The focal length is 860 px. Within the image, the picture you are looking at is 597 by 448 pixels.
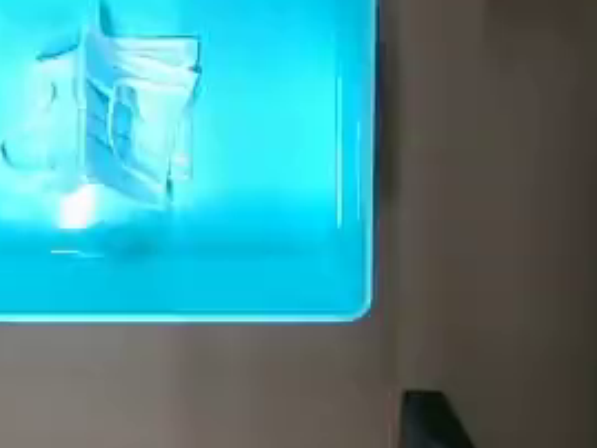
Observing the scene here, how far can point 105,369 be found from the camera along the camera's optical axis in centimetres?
60.6

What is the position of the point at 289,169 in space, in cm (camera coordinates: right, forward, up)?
(-0.7, 58.1, 3.7)

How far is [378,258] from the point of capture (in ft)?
1.966

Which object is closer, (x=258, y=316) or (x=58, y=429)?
(x=258, y=316)

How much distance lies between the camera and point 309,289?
0.540 metres

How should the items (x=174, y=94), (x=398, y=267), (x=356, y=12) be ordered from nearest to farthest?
1. (x=356, y=12)
2. (x=174, y=94)
3. (x=398, y=267)

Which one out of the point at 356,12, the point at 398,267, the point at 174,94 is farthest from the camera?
the point at 398,267

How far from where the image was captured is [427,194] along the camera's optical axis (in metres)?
0.591

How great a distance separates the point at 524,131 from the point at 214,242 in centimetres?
21.9

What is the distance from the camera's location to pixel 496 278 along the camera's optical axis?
1.998 ft

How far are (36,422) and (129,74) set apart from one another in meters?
0.258

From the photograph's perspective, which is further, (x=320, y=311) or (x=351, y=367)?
(x=351, y=367)

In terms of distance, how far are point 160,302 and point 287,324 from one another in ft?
0.389

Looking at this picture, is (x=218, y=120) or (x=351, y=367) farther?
(x=351, y=367)

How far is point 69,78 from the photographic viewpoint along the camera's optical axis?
21.77 inches

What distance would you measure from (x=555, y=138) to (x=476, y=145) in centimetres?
5.2

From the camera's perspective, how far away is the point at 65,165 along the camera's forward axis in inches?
22.36

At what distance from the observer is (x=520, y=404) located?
633mm

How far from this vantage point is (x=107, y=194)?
57.5cm

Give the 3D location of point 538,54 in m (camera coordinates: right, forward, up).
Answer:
(0.155, 0.572, 0.111)

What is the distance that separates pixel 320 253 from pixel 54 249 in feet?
0.595

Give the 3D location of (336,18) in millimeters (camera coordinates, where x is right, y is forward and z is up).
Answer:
(24, 555, 133)

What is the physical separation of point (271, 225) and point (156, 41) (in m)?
0.146
